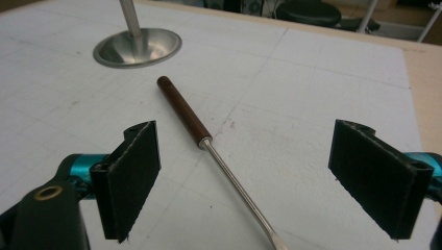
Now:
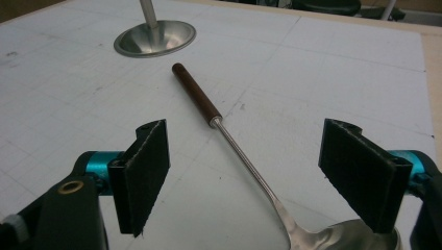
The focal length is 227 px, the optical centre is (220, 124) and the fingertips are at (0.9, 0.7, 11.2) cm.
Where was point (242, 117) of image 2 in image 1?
[232, 136]
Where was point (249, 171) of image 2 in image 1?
[242, 198]
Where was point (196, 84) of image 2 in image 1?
[183, 100]
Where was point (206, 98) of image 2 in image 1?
[194, 115]
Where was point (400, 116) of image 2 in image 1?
[391, 134]
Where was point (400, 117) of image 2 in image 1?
[391, 135]
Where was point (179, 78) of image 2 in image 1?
[165, 92]
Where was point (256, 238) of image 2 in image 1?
out of view
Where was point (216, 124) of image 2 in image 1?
[205, 145]
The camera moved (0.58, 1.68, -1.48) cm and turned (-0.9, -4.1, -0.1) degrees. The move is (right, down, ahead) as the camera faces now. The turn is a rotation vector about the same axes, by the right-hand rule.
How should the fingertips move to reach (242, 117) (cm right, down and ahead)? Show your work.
Match in image 1: (232, 136)
Lens distortion: small
Without the rotation = (232, 136) rotated by (0.9, 4.1, 0.1) degrees = (248, 133)
Parallax in y = 133 - 117 = 16 px
Pixels from centre = 133 - 124 = 9 px
Depth = (focal length * move down - pixels from centre * move ahead) / parallax = (227 * 1.68 - 9 * (-1.48)) / 16 = (381.36 - (-13.32)) / 16 = 394.68 / 16 = 24.7 cm
Right of the camera = (x - centre x) * depth / focal length = (242 - 220) * 24.7 / 227 = 2.4 cm
Down from the camera = (y - centre y) * depth / focal length = (117 - 124) * 24.7 / 227 = -0.8 cm
From the fingertips = (right, down, depth) - fingertips = (2.4, -0.8, 24.7) - (0.9, 0.7, 11.2) = (1.5, -1.5, 13.5) cm
Is that point where the fingertips would close? no
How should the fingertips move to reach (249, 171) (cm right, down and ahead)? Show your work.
Match in image 1: (242, 198)
Lens distortion: small
Without the rotation = (242, 198) rotated by (0.9, 4.1, 0.1) degrees = (258, 195)
Parallax in y = 195 - 171 = 24 px
Pixels from centre = 195 - 124 = 71 px
Depth = (focal length * move down - pixels from centre * move ahead) / parallax = (227 * 1.68 - 71 * (-1.48)) / 24 = (381.36 - (-105.08)) / 24 = 486.44 / 24 = 20.3 cm
Right of the camera = (x - centre x) * depth / focal length = (249 - 220) * 20.3 / 227 = 2.6 cm
Down from the camera = (y - centre y) * depth / focal length = (171 - 124) * 20.3 / 227 = 4.2 cm
From the fingertips = (right, down, depth) - fingertips = (2.6, 4.2, 20.3) - (0.9, 0.7, 11.2) = (1.7, 3.5, 9.1) cm
Is that point where the fingertips would close? no
